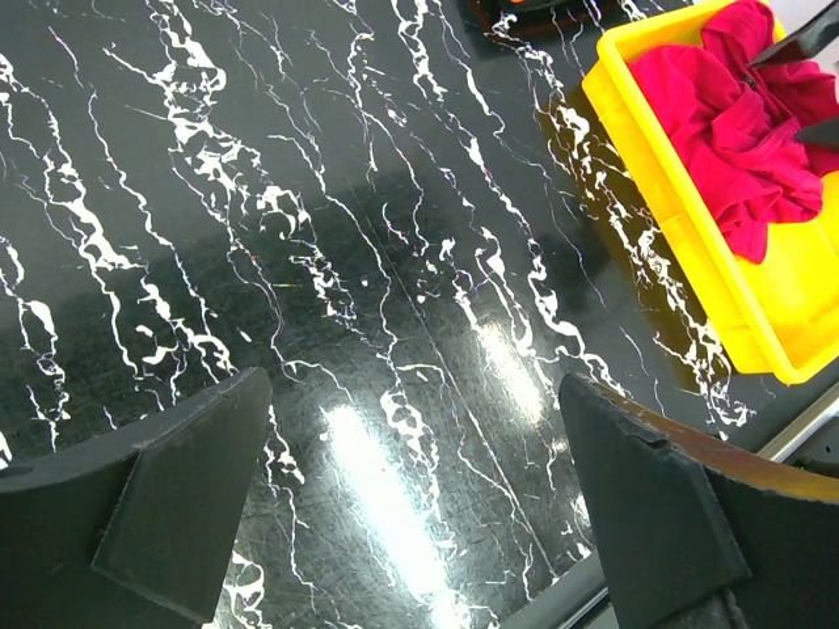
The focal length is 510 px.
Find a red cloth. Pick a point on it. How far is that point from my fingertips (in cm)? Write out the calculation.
Where the fingertips would meet: pixel (414, 385), depth ≈ 14.9 cm
Red cloth: pixel (729, 117), depth ≈ 51.1 cm
Forward = object depth - fingertip depth = 51.1 - 14.9 = 36.2 cm
Right of the fingertips ≈ 31.3 cm
Down from the fingertips ≈ -22.4 cm
Total distance = sqrt(forward^2 + right^2 + down^2) = sqrt(36.2^2 + 31.3^2 + (-22.4)^2) = 52.8 cm
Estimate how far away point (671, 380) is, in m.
0.489
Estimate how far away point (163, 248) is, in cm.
37.8
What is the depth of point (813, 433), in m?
0.526
